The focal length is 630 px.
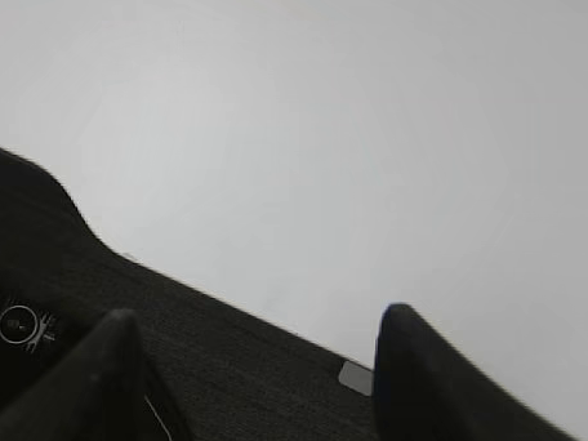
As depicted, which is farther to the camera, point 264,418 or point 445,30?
point 264,418

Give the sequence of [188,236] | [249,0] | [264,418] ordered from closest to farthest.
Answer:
[188,236]
[249,0]
[264,418]

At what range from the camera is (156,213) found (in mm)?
312

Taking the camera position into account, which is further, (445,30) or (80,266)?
(80,266)

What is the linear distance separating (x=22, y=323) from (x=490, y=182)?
2.409 ft

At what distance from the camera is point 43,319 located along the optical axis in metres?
0.89

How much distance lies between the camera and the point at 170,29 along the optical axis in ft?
1.09

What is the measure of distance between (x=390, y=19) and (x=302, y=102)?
67 millimetres

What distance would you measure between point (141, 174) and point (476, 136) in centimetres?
17.3

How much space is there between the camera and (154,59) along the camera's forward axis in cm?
32.8

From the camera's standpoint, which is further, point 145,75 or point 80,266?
point 80,266

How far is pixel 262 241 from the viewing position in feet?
1.03

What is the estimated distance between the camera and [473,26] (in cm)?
34.6

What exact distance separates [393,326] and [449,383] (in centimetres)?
2.0

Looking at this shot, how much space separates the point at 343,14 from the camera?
341mm

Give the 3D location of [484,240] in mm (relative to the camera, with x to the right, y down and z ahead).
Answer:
(95, 10, 322)

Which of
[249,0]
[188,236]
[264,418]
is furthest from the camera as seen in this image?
[264,418]

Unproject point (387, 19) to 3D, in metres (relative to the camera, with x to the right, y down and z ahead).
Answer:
(0.050, -0.107, 0.343)

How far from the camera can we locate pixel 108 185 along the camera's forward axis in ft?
1.03

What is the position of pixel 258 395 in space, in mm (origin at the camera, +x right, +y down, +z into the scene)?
(-57, 281, 1014)

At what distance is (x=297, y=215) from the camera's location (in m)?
0.32

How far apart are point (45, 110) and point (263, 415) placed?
78.9cm

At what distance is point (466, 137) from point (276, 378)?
75.7 centimetres
